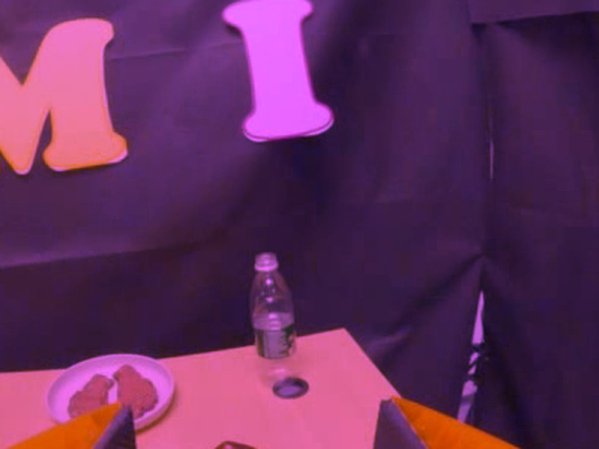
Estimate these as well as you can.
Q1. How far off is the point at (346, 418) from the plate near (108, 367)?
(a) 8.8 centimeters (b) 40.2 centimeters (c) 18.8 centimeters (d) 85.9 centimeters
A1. b

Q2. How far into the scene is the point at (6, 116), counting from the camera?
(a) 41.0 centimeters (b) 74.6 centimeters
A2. b

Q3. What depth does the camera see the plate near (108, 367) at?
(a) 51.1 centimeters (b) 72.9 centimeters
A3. b

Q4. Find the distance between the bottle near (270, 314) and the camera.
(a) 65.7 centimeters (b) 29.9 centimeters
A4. a

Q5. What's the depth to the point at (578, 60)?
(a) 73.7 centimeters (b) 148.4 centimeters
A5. a

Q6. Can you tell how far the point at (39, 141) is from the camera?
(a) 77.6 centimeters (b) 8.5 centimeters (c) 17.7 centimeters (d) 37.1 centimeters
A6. a

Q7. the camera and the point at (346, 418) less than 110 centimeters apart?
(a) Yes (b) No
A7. a

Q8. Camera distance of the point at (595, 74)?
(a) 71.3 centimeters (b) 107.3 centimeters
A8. a

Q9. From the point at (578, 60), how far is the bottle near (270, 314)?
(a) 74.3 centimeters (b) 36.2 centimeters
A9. a

